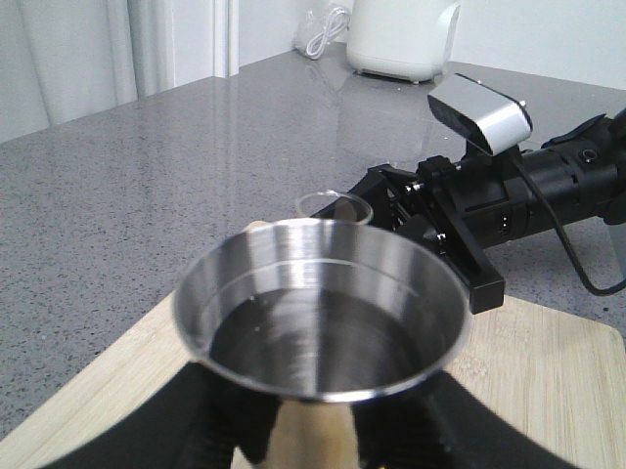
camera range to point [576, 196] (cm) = 31.9
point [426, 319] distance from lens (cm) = 8.8
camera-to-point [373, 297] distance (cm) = 9.8
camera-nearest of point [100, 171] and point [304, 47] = point [100, 171]
